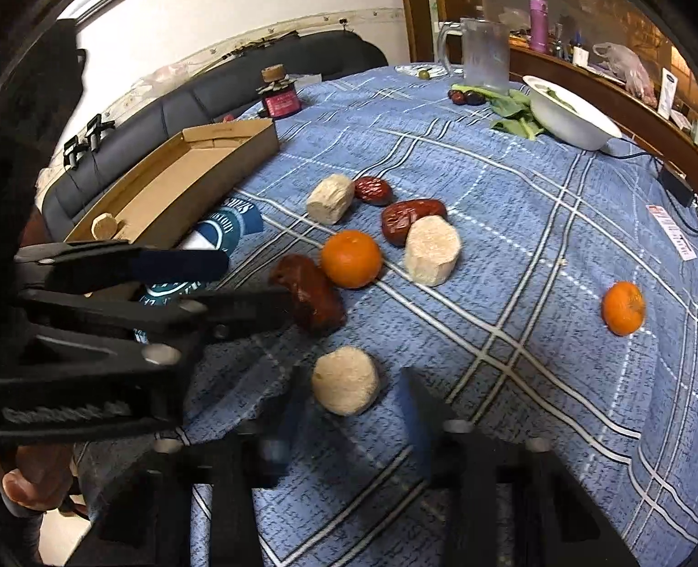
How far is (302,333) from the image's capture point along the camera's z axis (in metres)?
0.147

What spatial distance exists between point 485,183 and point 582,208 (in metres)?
0.093

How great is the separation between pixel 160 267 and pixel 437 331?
147mm

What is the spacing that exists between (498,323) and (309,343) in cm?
10.1

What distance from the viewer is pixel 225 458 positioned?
0.059 metres

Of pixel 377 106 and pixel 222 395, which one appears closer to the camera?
pixel 222 395

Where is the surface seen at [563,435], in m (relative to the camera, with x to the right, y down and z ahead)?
(0.103, 0.070, 0.089)

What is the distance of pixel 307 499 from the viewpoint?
0.094m

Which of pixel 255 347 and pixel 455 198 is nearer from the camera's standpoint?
pixel 255 347

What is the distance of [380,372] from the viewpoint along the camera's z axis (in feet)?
0.420

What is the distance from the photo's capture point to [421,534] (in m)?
0.077

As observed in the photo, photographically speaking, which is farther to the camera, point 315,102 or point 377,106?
point 315,102

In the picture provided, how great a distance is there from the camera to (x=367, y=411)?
0.385 feet

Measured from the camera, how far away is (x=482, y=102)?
1.073ft

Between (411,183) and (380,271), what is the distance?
3.72 inches

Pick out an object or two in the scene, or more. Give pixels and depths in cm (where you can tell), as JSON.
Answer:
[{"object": "glass mug", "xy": [480, 53]}, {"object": "dark jar", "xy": [278, 98], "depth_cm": 34.9}, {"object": "tray", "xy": [184, 171], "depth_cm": 30.7}, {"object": "white bowl", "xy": [571, 112]}, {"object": "dark sofa", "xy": [184, 107], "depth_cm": 83.9}]

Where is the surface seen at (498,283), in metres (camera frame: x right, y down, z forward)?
(0.087, -0.001, 0.146)

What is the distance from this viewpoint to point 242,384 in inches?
5.24
